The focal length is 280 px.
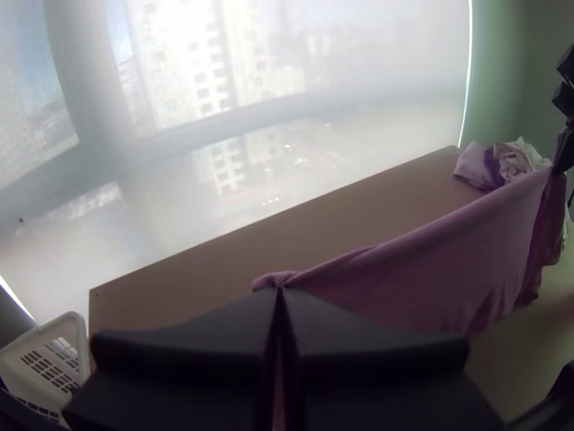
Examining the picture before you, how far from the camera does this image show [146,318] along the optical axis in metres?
0.437

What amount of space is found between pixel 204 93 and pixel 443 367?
633mm

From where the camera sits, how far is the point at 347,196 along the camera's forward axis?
2.195 feet

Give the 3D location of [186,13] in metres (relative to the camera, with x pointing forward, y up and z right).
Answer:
(0.435, 0.425, -0.207)

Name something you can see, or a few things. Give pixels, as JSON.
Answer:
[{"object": "t-shirt", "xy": [425, 263]}]

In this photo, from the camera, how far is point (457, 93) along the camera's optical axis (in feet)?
3.069

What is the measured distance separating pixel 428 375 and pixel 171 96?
2.058 ft

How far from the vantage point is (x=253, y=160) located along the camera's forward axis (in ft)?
2.301

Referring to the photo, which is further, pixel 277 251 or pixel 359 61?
pixel 359 61

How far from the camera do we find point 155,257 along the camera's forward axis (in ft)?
2.315

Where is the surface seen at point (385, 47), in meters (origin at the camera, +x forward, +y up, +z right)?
(0.684, 0.509, 0.302)

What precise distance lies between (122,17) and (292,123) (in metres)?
0.498

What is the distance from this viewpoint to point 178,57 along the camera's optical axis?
18.96 inches

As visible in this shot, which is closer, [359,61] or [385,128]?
[359,61]

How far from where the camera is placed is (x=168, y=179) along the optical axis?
619 mm

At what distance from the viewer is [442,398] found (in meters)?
0.033

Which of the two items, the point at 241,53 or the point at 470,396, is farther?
the point at 241,53

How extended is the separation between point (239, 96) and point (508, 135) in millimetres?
1191
